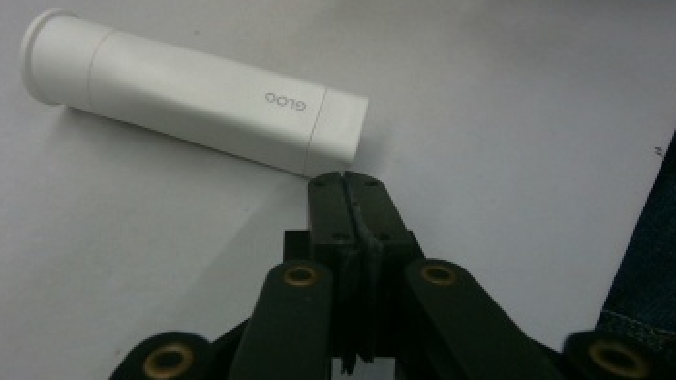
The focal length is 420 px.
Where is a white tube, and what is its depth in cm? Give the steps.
Location: (258, 115)
Endpoints: (22, 47), (356, 144)
Apparent span = sqrt((356 - 22)^2 + (144 - 47)^2) = 348 px
Actual span: about 8.8 cm
Depth = focal length * actual span / apparent span = 420 * 8.8 / 348 = 10.6 cm
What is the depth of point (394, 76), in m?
0.136
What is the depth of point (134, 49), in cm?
10.8
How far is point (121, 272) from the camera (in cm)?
10.6
